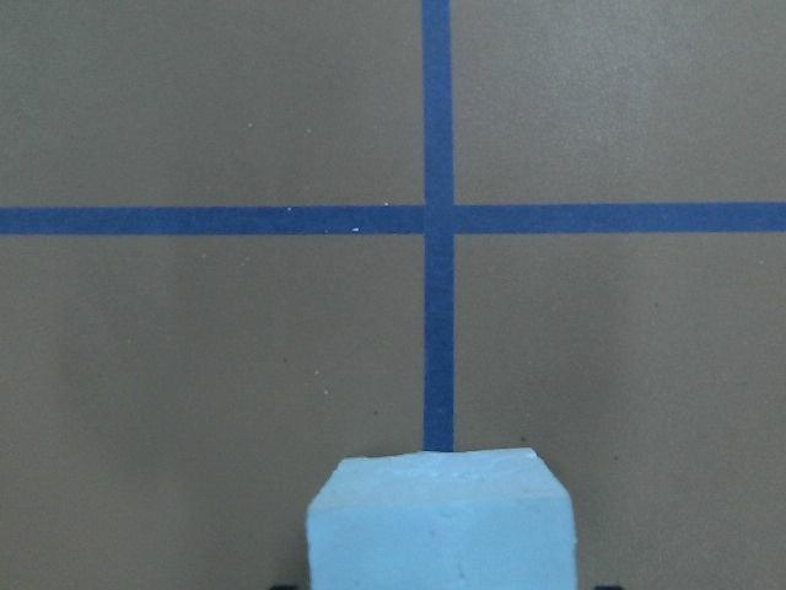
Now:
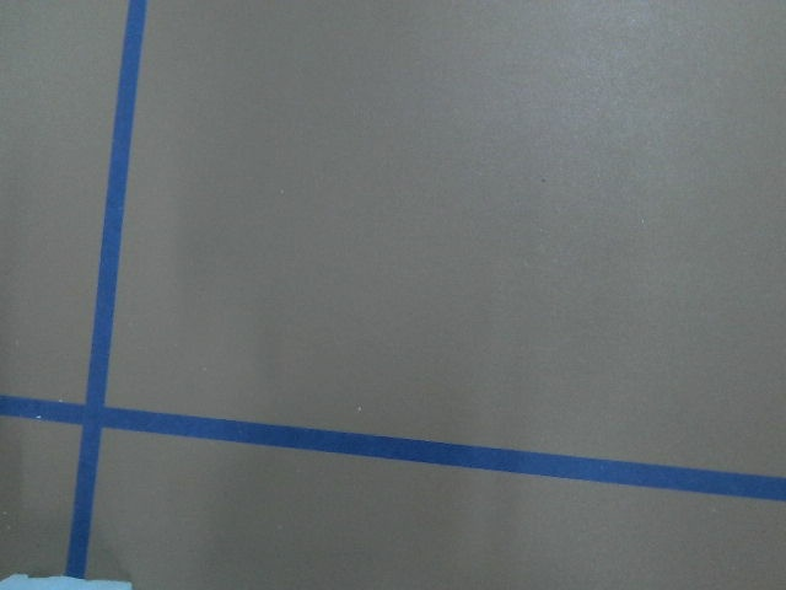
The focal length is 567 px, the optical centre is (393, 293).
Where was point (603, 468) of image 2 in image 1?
out of view
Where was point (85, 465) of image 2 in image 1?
[435, 289]
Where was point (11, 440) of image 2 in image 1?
[317, 268]
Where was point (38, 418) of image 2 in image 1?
[356, 232]
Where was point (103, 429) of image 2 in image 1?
[456, 236]
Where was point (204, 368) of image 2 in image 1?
[597, 136]
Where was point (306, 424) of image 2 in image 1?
[759, 197]
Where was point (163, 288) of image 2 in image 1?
[523, 34]
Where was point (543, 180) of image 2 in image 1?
out of view
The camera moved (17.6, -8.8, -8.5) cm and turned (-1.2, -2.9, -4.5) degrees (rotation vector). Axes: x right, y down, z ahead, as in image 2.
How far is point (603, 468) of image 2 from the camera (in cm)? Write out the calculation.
In image 1: out of view, so can't triangulate
Depth: about 25.3 cm
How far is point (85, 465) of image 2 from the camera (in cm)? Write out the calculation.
In image 1: (435, 289)
Lens distortion: small
With the camera's turn undone = (435, 289) rotated by (1.2, 2.9, 4.5) degrees = (465, 282)
Disparity in x = 465 - 85 = 380 px
Pixels from centre = 465 - 393 = 72 px
Depth = (focal length * move right - pixels from centre * move ahead) / disparity = (567 * 17.6 - 72 * (-8.5)) / 380 = (9979.2 - (-612)) / 380 = 10591.2 / 380 = 27.9 cm
